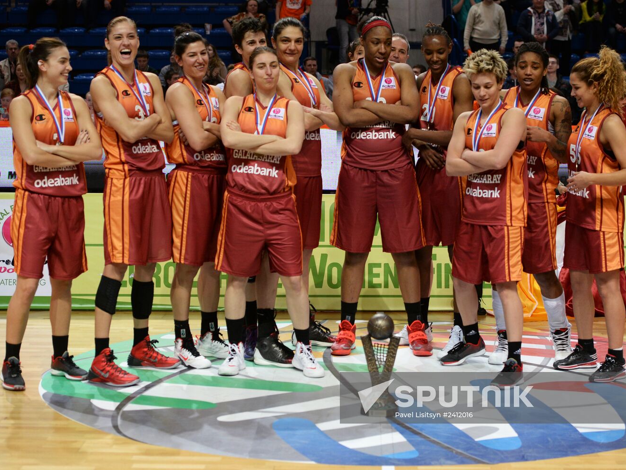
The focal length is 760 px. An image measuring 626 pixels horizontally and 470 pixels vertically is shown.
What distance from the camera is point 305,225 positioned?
5410 millimetres

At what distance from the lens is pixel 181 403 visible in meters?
4.34

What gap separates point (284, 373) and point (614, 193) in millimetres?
2383

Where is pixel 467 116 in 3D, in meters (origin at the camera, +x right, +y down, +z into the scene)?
(0.98, -0.75, 4.86)

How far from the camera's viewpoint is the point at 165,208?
16.0 feet

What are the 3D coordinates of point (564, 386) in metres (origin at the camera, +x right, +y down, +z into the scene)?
(1.53, 0.92, 4.63)

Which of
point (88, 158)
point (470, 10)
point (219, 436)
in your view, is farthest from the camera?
point (470, 10)

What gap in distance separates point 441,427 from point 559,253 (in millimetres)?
3699

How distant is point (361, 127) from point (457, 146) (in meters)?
0.78

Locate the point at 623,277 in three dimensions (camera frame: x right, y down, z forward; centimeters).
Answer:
(276, 38, 678)

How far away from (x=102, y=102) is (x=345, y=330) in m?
2.30

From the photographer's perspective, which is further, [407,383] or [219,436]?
[407,383]

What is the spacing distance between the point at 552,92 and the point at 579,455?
2.54 m

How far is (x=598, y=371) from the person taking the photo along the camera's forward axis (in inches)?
189

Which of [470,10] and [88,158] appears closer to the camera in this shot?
[88,158]

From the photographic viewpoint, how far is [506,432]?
151 inches

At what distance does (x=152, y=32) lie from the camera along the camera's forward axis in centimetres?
1303

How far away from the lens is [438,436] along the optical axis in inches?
148

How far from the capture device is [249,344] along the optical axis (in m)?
5.42

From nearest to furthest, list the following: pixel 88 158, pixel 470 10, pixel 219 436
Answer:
pixel 219 436, pixel 88 158, pixel 470 10

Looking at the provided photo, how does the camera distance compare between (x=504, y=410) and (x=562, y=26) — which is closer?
(x=504, y=410)

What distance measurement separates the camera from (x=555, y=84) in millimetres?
10065

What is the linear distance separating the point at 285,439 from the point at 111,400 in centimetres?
122
